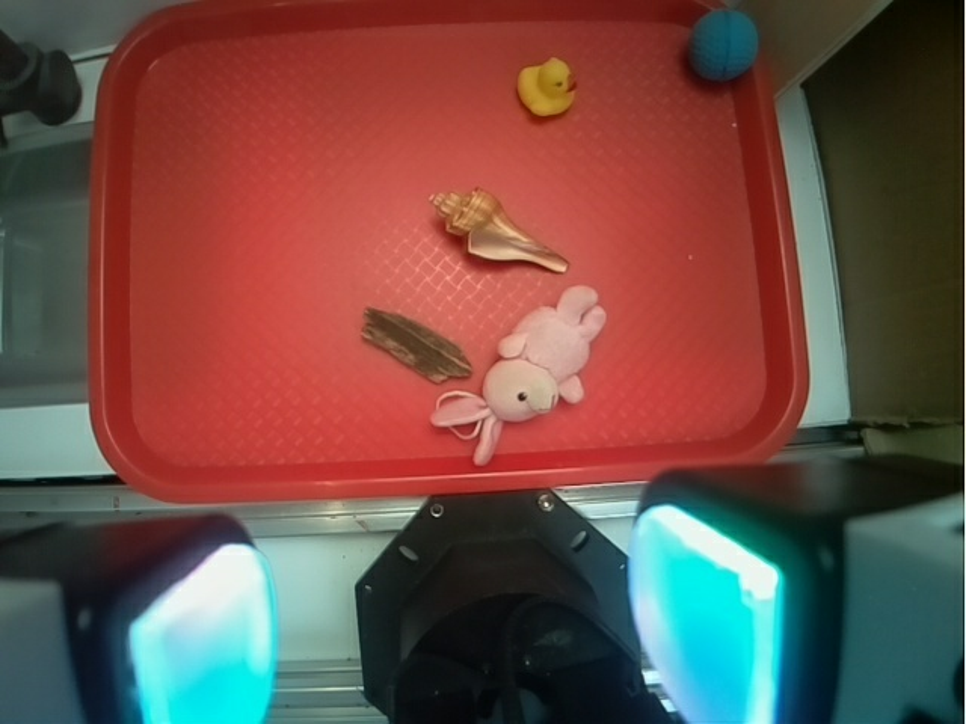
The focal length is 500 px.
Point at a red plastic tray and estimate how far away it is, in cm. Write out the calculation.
Pixel: (270, 225)
Edge pixels: (91, 251), (794, 251)
Size in pixels = 794 - 91 = 703 px
Real size ≈ 41.2 cm
Depth = focal length × real size / size in pixels = 500 × 41.2 / 703 = 29.3 cm
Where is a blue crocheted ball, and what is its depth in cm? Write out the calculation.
Pixel: (725, 44)
Edge pixels: (689, 46), (758, 46)
Size in pixels = 758 - 689 = 69 px
Real size ≈ 3.9 cm
Depth = focal length × real size / size in pixels = 500 × 3.9 / 69 = 28.3 cm
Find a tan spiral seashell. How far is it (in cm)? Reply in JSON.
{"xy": [495, 234], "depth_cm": 27.0}
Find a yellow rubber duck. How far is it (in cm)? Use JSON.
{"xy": [547, 86], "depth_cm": 27.6}
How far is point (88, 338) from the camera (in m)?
0.273
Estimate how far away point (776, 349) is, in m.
0.285
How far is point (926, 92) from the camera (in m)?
0.218
